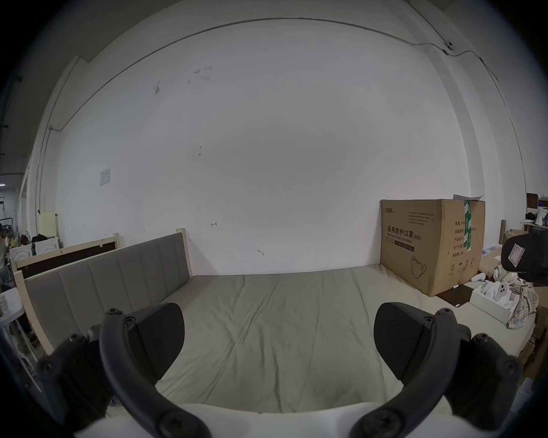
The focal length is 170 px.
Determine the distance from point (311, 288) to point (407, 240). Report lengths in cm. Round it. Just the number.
65
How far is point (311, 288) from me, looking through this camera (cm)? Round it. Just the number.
91
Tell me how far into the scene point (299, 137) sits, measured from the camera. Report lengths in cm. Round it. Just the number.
114
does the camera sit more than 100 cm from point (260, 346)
no
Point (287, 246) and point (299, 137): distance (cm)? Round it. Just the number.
79
